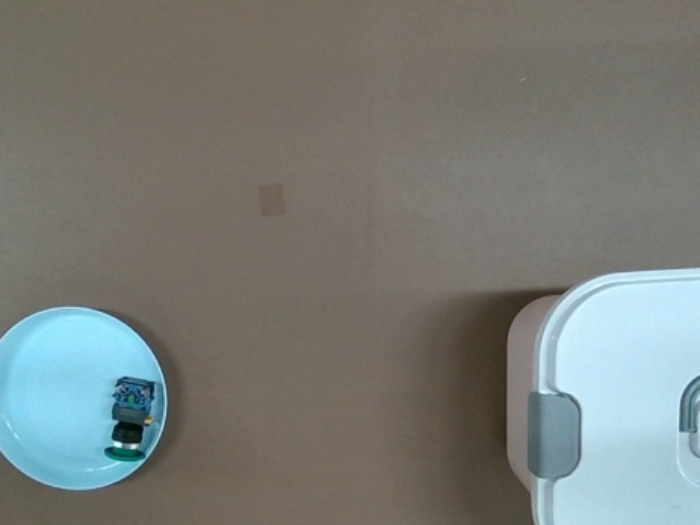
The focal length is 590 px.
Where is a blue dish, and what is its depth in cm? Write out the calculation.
Position in the image: (38, 404)
Opposite edges: (74, 307), (74, 489)
Size in the image = 489 - 307 = 182 px
True size ~ 18.3 cm
Distance = focal length * true size / size in the image = 590 * 18.3 / 182 = 59.3 cm
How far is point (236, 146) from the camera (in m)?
0.561
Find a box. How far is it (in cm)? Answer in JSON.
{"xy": [650, 421], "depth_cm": 43.3}
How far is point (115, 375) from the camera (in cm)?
58.7
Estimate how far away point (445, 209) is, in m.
0.566
